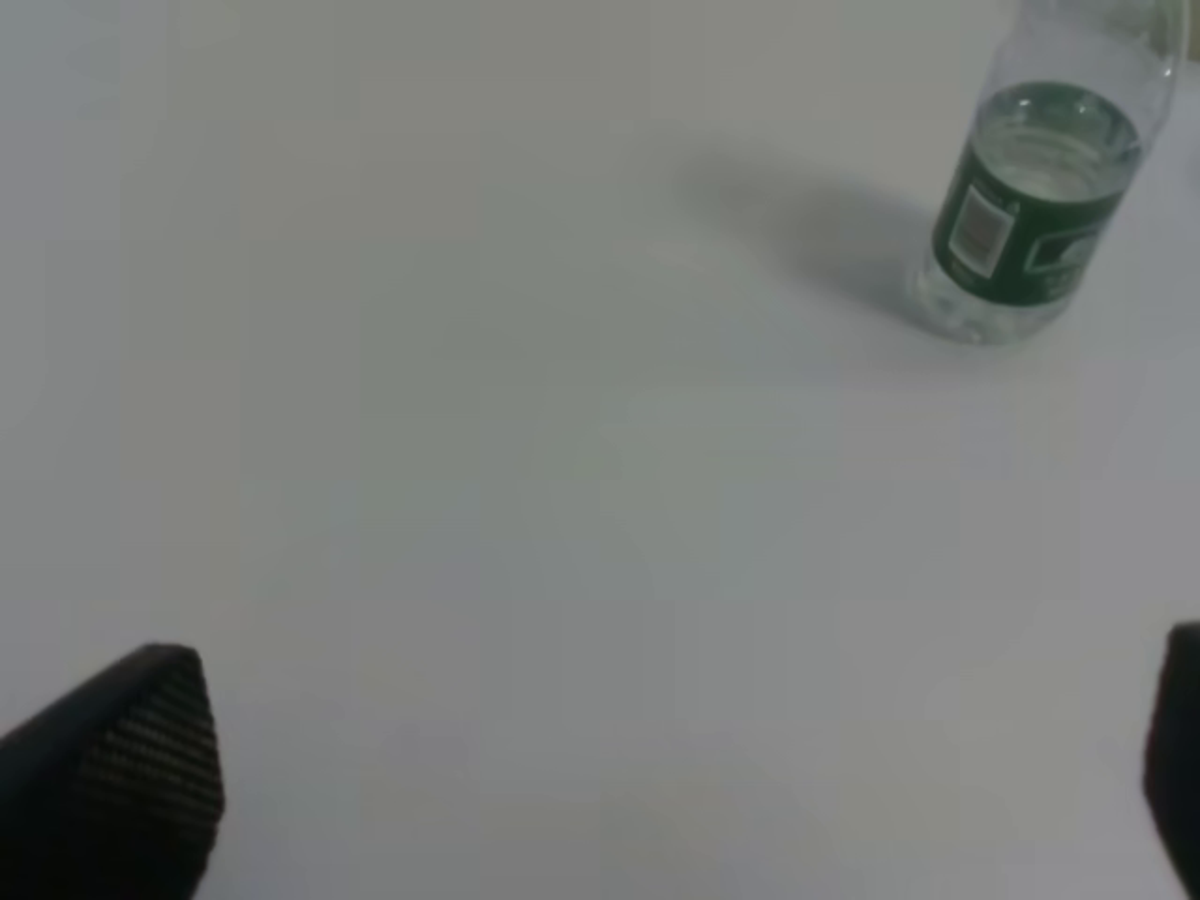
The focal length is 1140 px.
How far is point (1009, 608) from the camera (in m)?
0.352
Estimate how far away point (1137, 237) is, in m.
0.461
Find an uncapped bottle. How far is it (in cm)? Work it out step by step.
Position in the image: (1022, 209)
Endpoints: (968, 130), (1128, 190)
Apparent span = sqrt((1128 - 968)^2 + (190 - 130)^2) = 171 px
Actual span: about 5.2 cm
Depth = focal length * actual span / apparent span = 1140 * 5.2 / 171 = 34.7 cm
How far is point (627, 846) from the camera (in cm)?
30.6
